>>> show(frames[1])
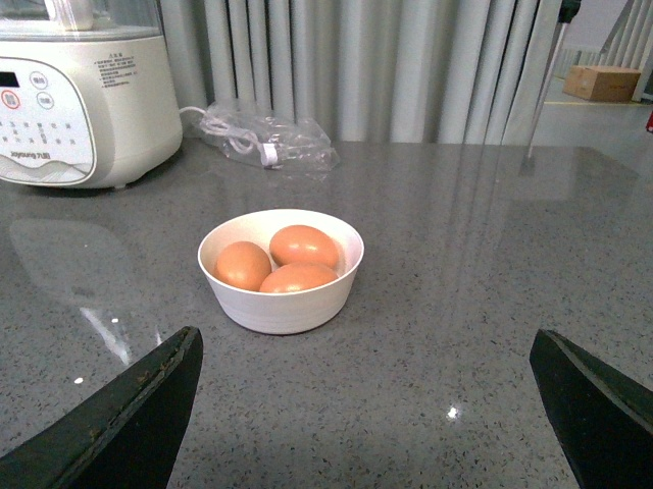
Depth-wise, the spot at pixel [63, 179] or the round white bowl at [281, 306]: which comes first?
round white bowl at [281, 306]

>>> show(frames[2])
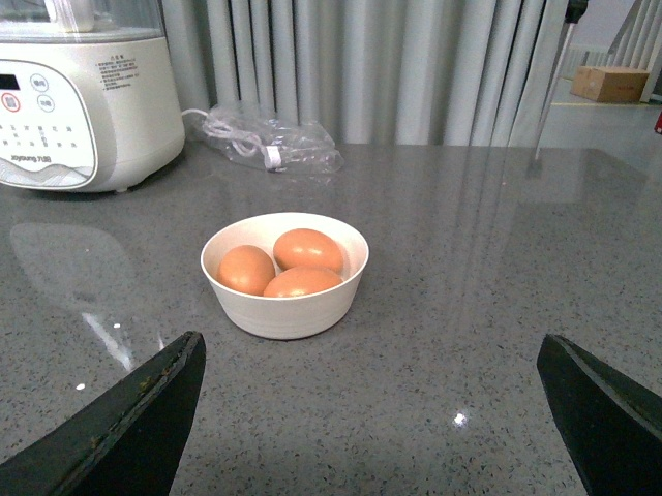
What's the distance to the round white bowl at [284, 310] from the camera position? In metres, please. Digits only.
0.26

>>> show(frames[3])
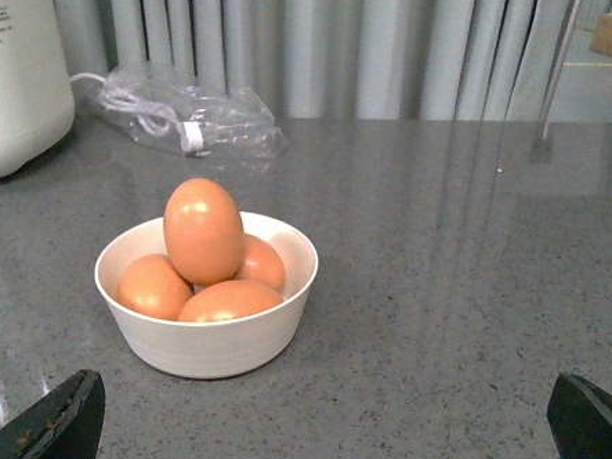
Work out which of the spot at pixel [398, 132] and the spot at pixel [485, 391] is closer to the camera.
spot at pixel [485, 391]

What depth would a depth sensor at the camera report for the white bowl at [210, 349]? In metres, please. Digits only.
0.26

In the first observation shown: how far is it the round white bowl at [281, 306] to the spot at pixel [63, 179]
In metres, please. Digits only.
0.35

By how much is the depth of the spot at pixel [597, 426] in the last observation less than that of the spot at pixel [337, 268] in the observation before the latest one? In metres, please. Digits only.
0.23

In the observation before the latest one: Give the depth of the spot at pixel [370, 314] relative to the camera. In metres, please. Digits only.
0.31

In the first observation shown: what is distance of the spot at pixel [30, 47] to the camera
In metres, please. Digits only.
0.39

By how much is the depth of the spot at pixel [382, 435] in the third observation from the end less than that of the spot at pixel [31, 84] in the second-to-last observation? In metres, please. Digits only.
0.19

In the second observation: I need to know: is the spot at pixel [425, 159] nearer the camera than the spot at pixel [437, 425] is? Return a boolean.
false

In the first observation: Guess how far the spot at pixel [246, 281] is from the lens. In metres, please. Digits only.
0.28

